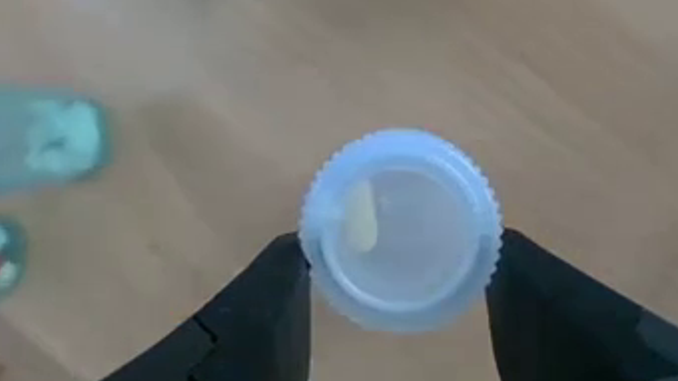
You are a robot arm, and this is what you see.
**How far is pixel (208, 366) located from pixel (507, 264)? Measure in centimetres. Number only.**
4.7

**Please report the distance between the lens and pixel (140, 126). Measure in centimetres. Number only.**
16.7

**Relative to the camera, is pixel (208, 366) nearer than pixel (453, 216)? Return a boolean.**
true

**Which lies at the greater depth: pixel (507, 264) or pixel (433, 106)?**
pixel (433, 106)

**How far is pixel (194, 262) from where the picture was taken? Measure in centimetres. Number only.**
16.9

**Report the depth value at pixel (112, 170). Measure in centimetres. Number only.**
16.9

